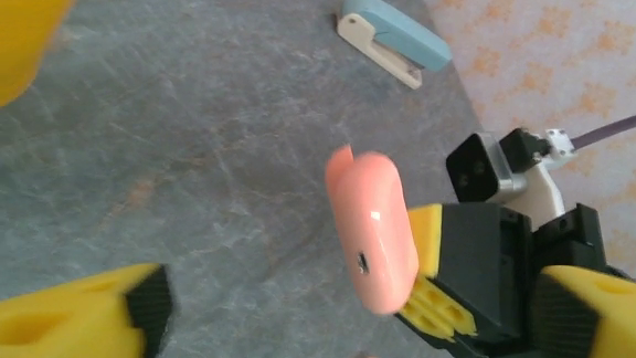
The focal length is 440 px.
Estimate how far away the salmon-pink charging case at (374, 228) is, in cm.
16.7
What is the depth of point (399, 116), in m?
0.51
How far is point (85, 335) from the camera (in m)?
0.07
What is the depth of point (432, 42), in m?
0.52
